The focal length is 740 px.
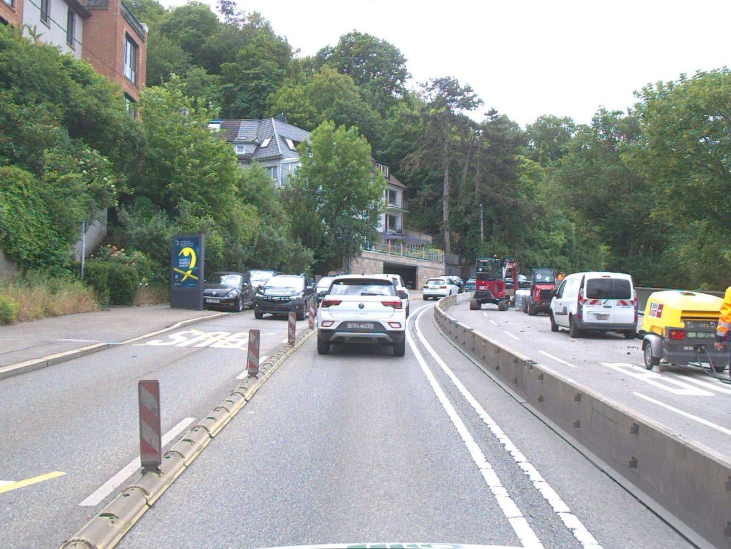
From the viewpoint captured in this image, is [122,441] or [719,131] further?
[719,131]

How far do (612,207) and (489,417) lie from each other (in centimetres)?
5139

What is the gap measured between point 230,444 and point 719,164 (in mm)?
22253

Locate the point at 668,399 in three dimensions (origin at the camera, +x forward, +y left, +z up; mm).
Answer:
(9929, -4077, -1598)

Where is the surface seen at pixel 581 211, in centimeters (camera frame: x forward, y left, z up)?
(6055, -1773, 495)

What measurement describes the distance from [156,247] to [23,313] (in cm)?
1122

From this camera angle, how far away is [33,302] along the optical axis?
744 inches

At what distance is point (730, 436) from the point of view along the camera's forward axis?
749cm

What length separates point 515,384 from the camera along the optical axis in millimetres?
10422

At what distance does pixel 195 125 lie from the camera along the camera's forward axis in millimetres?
34043

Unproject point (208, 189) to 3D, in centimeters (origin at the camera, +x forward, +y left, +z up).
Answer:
(3263, 695, 360)

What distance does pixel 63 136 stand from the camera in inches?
1051

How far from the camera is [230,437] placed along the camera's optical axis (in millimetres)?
7066

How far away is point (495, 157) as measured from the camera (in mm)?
79899

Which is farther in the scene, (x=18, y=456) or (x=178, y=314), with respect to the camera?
(x=178, y=314)

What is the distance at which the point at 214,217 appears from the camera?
36.1m

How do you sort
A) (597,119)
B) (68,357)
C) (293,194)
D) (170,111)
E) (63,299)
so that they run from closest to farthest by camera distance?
(68,357), (63,299), (170,111), (597,119), (293,194)

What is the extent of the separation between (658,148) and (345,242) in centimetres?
3378

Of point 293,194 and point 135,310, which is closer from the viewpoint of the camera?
point 135,310

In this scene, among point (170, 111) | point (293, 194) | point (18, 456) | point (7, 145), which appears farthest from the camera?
point (293, 194)

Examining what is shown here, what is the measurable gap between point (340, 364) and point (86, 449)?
7.07 m

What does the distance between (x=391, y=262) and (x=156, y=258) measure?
131 feet

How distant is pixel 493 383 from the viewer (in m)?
11.1
